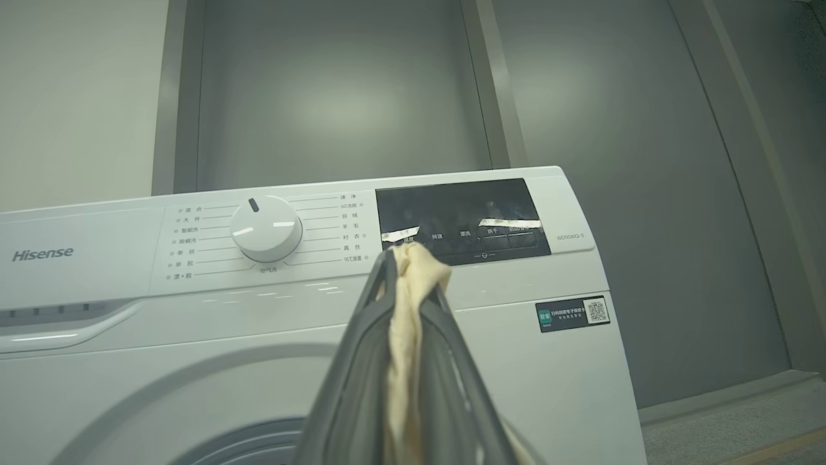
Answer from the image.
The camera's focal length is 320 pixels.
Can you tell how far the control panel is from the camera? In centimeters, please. Approx. 26.0 cm.
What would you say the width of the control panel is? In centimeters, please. Approx. 6.9 cm.
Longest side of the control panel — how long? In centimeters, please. Approx. 13.5 cm.
